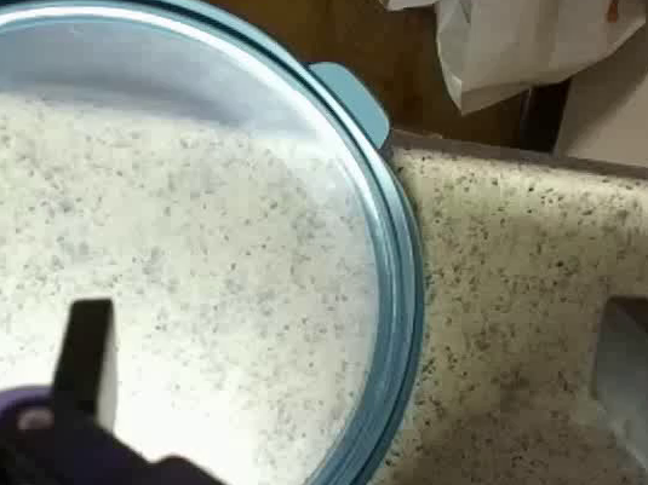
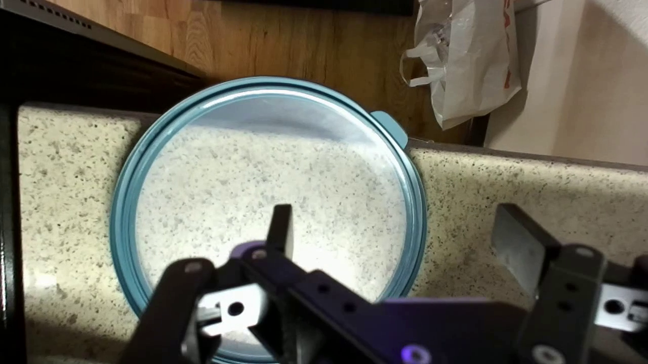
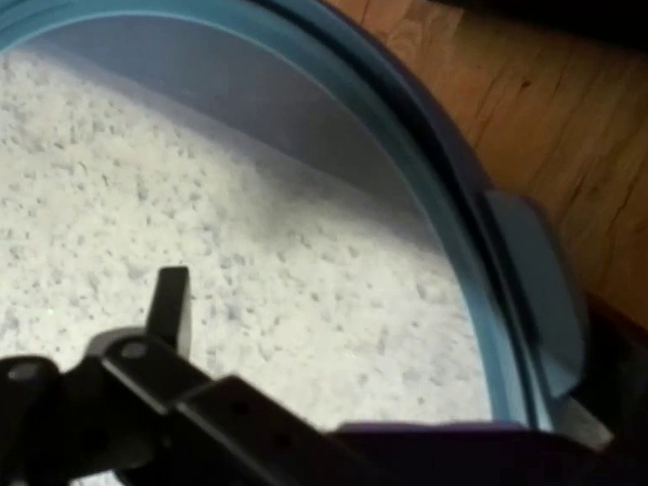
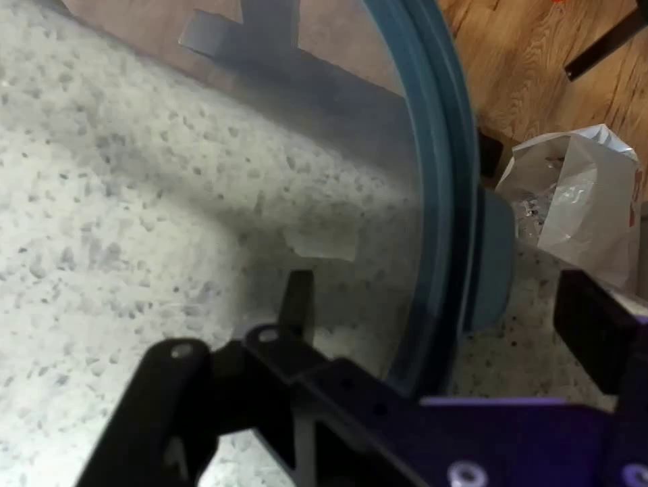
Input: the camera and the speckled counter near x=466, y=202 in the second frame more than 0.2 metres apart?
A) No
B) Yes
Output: B)
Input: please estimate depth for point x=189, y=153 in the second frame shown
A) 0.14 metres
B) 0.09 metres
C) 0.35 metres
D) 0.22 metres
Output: C)
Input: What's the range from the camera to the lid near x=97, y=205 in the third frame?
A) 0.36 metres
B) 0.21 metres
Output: B)
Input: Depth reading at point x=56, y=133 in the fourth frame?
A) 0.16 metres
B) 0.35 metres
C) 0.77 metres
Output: A)
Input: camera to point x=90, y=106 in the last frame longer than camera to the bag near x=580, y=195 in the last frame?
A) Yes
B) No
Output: B)
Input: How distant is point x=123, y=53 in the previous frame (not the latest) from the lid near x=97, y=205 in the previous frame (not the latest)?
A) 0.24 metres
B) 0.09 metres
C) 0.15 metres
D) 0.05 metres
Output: D)
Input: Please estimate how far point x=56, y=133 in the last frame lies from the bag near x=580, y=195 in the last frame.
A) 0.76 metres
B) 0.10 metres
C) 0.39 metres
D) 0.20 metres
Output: A)
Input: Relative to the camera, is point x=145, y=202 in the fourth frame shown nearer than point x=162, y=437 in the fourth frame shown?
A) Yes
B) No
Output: B)
